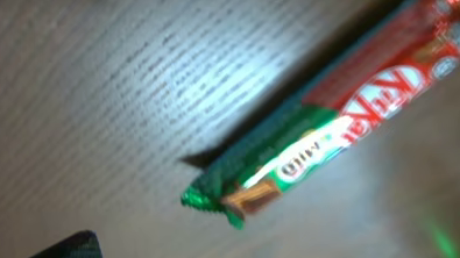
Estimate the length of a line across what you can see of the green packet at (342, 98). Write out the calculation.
Actual span ≈ 2.9 cm
Edges: (321, 72), (369, 130)
Apparent span = √((369 - 321)² + (130 - 72)²) = 75 px
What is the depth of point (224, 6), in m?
0.128
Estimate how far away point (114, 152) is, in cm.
15.6
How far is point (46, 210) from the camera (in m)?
0.168
